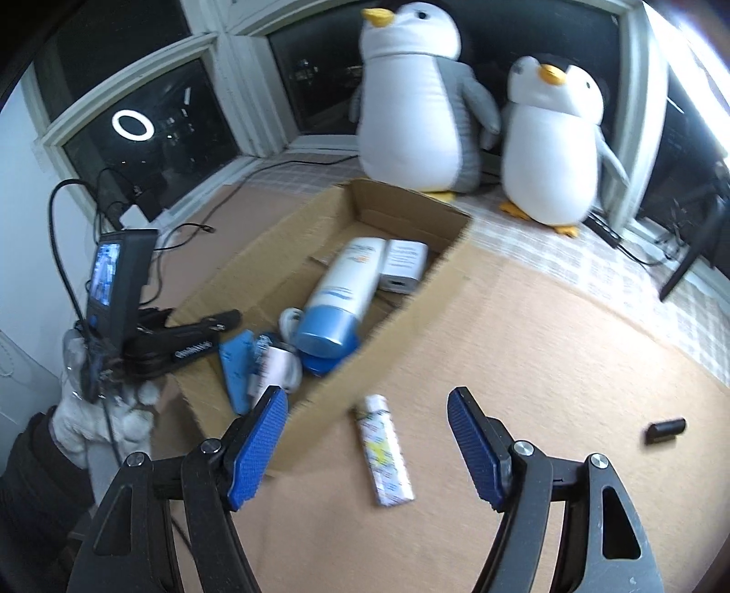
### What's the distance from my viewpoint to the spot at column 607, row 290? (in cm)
22.3 centimetres

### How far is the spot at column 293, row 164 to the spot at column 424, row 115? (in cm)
35.3 centimetres

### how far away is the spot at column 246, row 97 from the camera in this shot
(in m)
0.451 metres

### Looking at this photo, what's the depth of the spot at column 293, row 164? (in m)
0.517 metres

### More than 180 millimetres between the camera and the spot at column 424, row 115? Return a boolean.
true

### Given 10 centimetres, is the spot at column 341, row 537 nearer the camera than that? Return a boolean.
false

